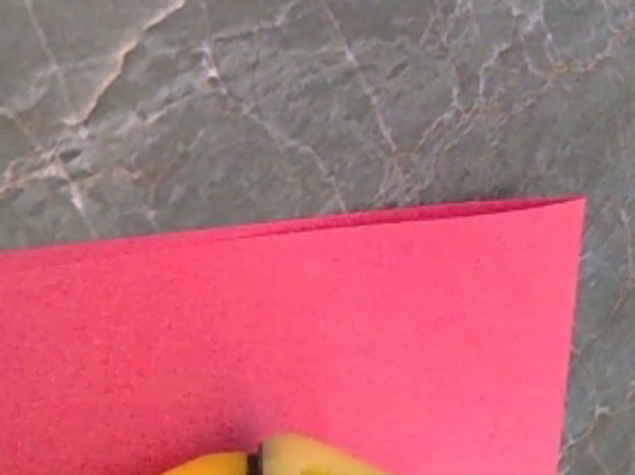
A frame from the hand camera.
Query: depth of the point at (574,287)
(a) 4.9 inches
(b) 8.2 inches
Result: a
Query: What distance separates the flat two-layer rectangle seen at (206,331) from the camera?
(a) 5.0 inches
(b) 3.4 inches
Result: b
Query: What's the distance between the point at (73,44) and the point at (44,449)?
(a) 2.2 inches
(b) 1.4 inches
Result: b
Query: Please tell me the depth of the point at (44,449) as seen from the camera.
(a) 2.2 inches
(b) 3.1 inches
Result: b
